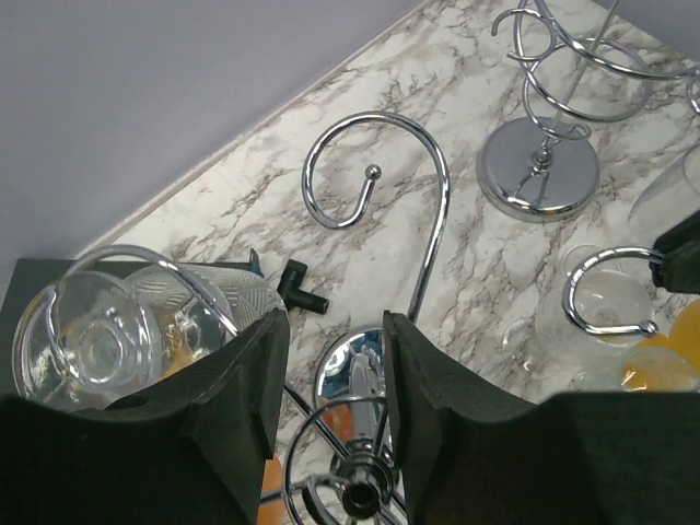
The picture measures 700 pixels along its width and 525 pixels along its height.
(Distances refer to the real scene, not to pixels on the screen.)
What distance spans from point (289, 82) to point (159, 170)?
0.215 meters

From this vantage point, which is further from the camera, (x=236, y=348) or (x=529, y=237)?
(x=529, y=237)

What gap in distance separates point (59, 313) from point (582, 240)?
52.1 cm

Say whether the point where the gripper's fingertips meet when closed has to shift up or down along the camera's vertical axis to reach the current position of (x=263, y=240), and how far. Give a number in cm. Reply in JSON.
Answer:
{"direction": "up", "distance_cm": 5.4}

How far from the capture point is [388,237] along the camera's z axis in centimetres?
52.9

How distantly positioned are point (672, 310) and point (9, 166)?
2.362ft

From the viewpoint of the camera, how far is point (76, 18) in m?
0.374

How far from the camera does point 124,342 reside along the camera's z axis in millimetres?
192

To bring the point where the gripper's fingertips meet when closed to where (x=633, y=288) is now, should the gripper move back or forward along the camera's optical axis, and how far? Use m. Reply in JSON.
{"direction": "forward", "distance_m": 0.161}

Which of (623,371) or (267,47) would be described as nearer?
(623,371)

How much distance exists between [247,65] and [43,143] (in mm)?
245

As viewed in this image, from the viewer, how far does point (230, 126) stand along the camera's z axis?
0.583 m

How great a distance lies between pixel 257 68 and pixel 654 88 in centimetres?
53.5

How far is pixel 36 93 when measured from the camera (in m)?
0.394

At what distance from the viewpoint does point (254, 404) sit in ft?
0.319

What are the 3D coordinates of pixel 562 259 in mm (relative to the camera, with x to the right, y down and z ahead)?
(247, -10, 505)

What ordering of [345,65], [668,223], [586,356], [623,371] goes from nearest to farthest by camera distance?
[668,223], [623,371], [586,356], [345,65]

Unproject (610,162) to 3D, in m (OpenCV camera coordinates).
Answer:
(0.330, -0.135, 0.544)

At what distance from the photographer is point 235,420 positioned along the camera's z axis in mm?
83

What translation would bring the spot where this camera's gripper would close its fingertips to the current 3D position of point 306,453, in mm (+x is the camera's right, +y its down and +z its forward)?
(-43, 177, 302)

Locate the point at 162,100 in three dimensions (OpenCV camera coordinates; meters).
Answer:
(-0.219, -0.192, 0.487)

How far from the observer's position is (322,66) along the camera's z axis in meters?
0.619

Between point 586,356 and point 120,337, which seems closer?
point 120,337

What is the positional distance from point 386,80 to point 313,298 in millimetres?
341

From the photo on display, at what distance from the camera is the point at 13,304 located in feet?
1.584

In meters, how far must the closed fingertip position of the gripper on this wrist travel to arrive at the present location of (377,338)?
0.334

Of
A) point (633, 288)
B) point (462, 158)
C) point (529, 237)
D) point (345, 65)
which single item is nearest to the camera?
point (633, 288)
